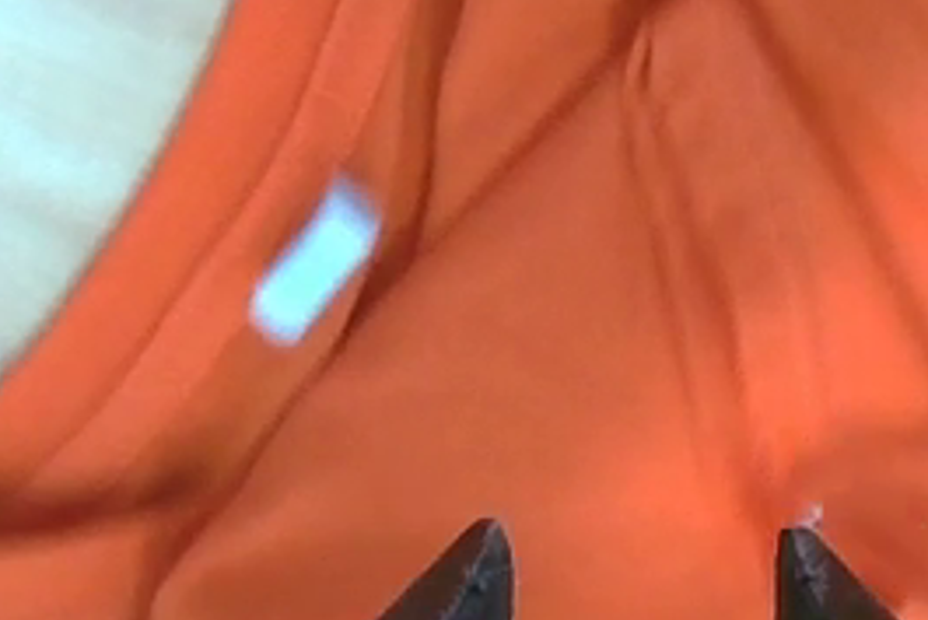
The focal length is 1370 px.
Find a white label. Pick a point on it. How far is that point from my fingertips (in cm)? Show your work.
Where the fingertips would meet: at (640, 559), depth: about 14.9 cm
White label: at (313, 264), depth: about 23.3 cm
Ahead = object depth - fingertip depth = 23.3 - 14.9 = 8.4 cm
Right of the fingertips: about -5.6 cm
Down from the fingertips: about -3.9 cm
Total distance = sqrt(ahead^2 + right^2 + down^2) = sqrt(8.4^2 + (-5.6)^2 + (-3.9)^2) = 10.8 cm
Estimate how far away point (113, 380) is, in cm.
24.5
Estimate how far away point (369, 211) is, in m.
0.239
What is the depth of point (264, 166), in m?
0.233
